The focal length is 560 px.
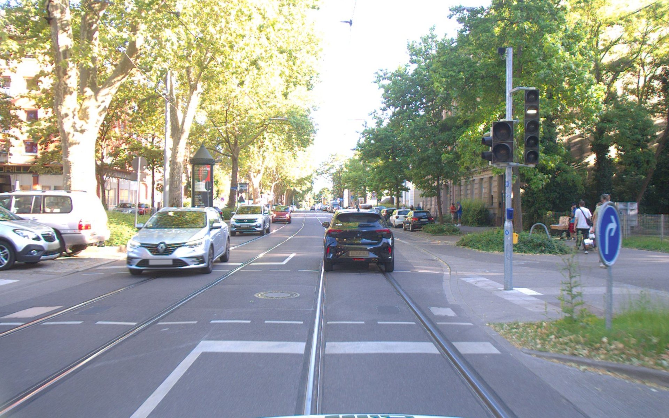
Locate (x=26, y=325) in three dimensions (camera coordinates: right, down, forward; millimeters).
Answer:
(-4008, 1457, 7199)

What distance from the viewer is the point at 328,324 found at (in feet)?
24.6

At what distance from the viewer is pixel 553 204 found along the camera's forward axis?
33.6m

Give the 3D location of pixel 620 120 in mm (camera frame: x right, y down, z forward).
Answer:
(14335, -4180, 28806)

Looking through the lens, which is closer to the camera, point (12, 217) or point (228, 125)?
point (12, 217)

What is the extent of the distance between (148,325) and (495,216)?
36.4m

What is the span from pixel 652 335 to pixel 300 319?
4178mm

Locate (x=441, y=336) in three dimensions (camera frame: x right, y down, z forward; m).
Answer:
(1.22, 1.50, 6.79)

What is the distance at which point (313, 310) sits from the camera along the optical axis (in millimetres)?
8184

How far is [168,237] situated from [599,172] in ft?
88.6

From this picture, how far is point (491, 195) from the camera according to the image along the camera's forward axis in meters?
42.8

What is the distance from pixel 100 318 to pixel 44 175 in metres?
51.8

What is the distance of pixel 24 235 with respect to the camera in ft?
44.0

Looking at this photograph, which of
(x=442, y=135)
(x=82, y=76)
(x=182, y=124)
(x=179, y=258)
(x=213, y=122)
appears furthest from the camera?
(x=213, y=122)

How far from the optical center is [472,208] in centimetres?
4206

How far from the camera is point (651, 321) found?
229 inches

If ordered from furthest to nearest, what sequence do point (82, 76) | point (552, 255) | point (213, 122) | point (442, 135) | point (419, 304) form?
point (213, 122) → point (442, 135) → point (82, 76) → point (552, 255) → point (419, 304)

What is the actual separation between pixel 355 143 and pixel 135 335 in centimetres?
4530

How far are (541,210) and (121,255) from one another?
2365 centimetres

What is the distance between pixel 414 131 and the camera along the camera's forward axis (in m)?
31.9

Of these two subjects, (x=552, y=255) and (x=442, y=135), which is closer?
(x=552, y=255)

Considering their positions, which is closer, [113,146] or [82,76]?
[82,76]

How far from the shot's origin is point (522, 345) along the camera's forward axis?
20.7ft
